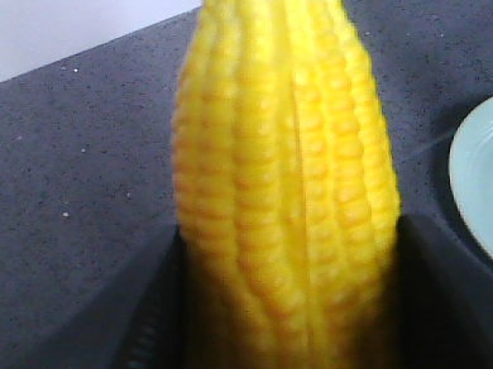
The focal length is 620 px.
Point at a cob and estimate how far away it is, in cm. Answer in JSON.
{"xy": [287, 197], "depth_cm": 9.7}
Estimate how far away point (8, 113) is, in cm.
53.1
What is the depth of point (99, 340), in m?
0.077
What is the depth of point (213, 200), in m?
0.100
